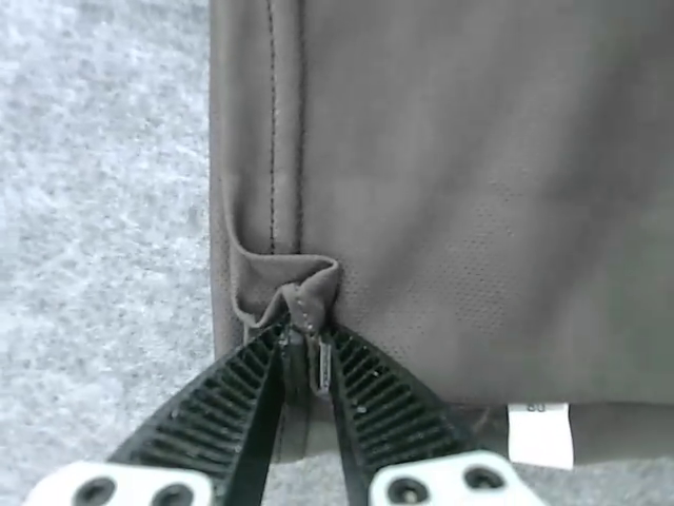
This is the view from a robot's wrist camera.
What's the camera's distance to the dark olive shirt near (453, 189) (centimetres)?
11.3 cm
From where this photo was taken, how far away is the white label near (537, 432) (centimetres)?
12.6 cm
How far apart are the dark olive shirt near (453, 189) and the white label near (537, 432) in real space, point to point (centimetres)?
6.8 cm
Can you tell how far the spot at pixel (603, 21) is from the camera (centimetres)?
10.7 cm
